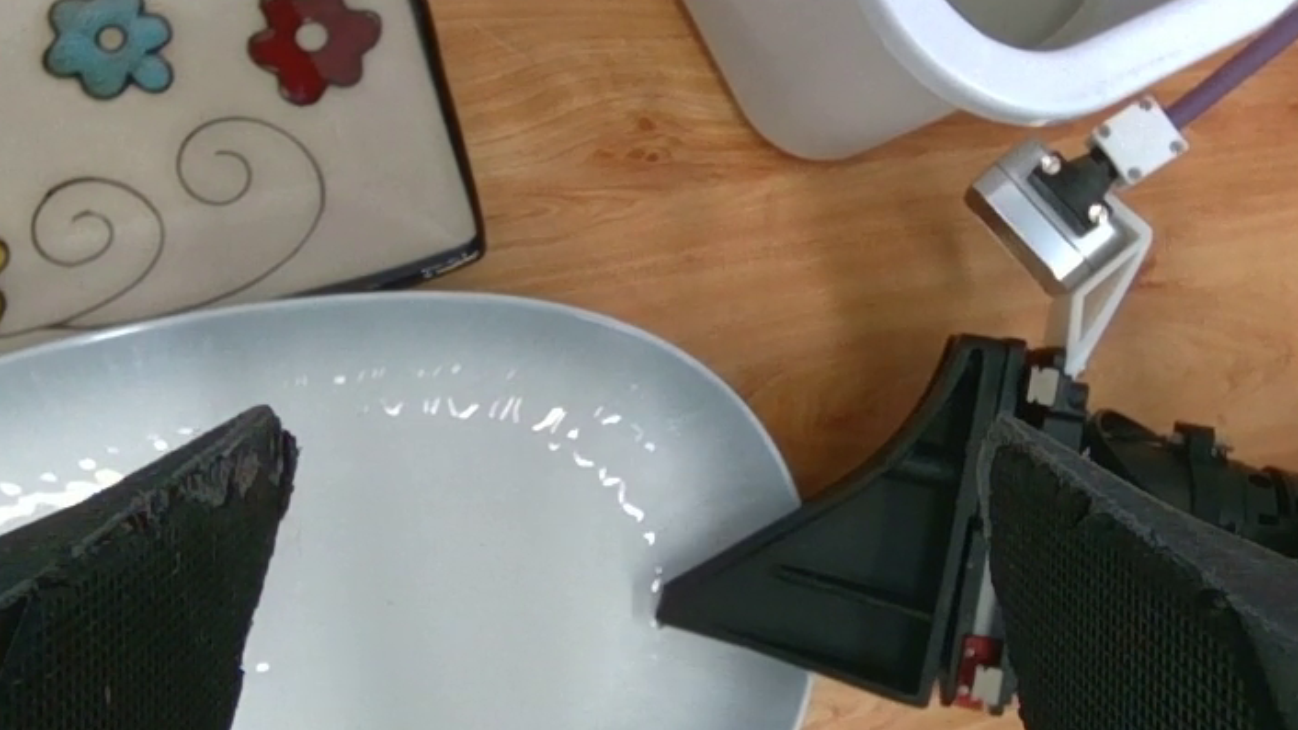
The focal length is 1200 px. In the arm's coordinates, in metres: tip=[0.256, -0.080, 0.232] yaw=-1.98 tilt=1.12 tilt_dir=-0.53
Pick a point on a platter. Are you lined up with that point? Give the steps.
Platter: at (410, 613)
Going straight down, the gripper lands at: (446, 518)
Offset right in the image ≈ -0.009 m
Offset up in the image ≈ -0.028 m
Image right, in the arm's axes = (cos(yaw), sin(yaw)) = (cos(-1.98), sin(-1.98)) = (-0.398, -0.917)
Image up, in the arm's axes = (-sin(yaw), cos(yaw)) = (0.917, -0.398)
Move = offset right × image right + offset up × image up = -0.009 × (-0.398, -0.917) + (-0.028) × (0.917, -0.398) = (-0.022, 0.019) m
New position = tip + move = (0.256, -0.080) + (-0.022, 0.019) = (0.234, -0.061) m
Distance to move = √((-0.022)² + 0.019²) = 0.029 m
Lined up (within 0.02 m)? 0.029 ≥ 0.02, so no
